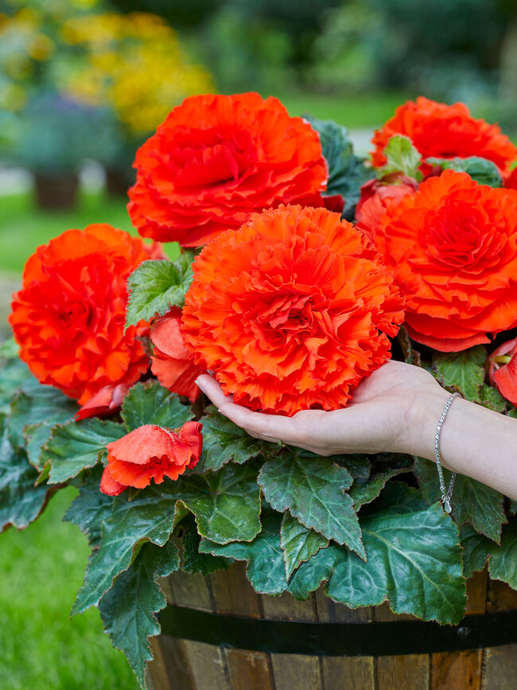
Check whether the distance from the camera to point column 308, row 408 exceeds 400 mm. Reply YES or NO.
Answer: YES.
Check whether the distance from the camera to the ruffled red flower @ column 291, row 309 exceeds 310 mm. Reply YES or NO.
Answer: YES.
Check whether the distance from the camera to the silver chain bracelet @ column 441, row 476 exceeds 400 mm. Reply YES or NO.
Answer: YES.
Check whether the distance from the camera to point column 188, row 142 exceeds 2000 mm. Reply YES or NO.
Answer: NO.
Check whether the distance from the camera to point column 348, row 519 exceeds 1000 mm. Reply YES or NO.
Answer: NO.
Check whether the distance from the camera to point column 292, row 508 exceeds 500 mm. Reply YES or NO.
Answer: YES.
